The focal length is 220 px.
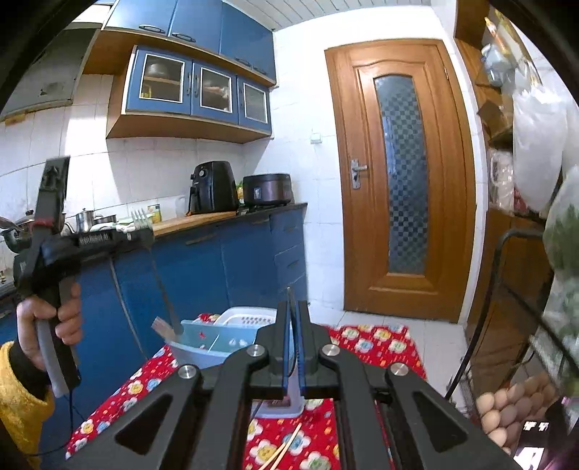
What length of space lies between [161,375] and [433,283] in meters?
1.464

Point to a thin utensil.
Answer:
(288, 290)

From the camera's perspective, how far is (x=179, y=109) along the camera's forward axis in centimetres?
82.3

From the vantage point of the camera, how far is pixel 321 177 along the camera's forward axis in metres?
1.429

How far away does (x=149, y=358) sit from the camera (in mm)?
620

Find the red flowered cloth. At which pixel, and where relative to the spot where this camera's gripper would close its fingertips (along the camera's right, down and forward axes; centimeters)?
(380, 342), offset (19.6, 16.4, 29.9)

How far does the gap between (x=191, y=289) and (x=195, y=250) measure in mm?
153

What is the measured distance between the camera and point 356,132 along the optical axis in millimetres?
1201

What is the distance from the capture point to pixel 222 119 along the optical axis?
1072 millimetres

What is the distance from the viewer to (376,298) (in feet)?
4.670

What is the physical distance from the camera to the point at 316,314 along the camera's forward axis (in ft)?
5.276

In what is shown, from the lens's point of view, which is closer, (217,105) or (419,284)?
(217,105)

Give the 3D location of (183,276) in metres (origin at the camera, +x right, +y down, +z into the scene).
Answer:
(-0.402, 0.095, 0.767)

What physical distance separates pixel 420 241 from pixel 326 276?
0.715 metres

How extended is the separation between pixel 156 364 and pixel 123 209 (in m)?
0.920

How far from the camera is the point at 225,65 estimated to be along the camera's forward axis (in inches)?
37.93

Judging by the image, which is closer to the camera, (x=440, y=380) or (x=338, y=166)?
(x=440, y=380)

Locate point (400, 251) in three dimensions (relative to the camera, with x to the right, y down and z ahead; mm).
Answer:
(695, -2, 1283)

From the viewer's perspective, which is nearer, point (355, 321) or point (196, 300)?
point (196, 300)
